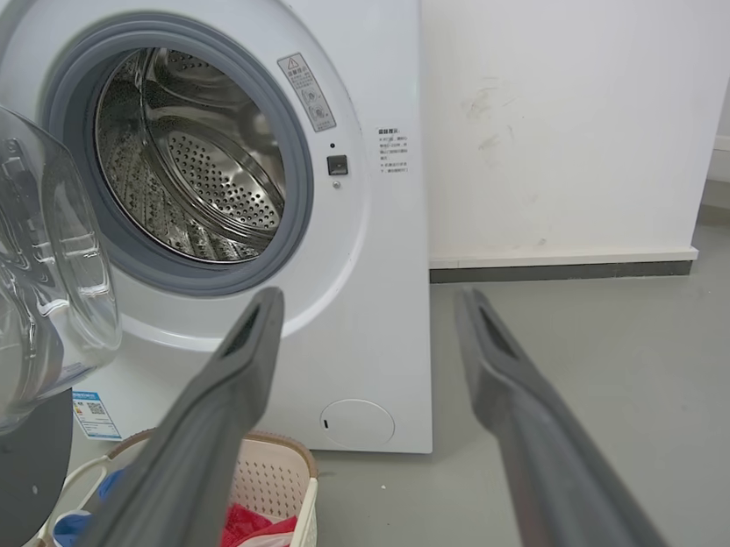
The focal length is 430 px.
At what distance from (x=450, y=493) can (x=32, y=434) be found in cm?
54.1

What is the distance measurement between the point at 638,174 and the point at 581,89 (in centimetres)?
24.2

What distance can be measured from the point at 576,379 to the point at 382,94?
0.665 m

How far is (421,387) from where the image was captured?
60.8cm

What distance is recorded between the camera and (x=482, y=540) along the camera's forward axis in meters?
0.578

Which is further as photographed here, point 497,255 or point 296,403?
point 497,255

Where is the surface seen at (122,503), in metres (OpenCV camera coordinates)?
(-0.036, 0.034, 0.062)

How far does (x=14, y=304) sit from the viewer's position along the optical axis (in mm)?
287

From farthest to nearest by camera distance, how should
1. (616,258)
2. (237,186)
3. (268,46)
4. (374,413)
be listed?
(616,258) → (237,186) → (374,413) → (268,46)

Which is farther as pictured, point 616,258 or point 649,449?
point 616,258

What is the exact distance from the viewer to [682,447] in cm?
66.5

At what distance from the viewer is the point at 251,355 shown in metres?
0.092

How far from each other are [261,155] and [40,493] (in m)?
0.697

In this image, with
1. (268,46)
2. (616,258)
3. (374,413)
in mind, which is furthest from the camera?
(616,258)

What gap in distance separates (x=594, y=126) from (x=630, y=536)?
1.083 meters

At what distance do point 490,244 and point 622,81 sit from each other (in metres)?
0.452

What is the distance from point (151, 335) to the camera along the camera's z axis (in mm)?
625

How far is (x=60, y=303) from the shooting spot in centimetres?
32.3

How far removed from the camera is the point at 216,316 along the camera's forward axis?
609 millimetres

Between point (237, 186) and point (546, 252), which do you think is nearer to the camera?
point (237, 186)

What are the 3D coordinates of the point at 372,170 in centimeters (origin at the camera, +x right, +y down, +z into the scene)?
(0.7, -11.0, 46.7)

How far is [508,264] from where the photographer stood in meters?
1.135

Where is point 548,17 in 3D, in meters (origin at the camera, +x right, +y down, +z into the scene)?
(0.370, -0.519, 0.875)
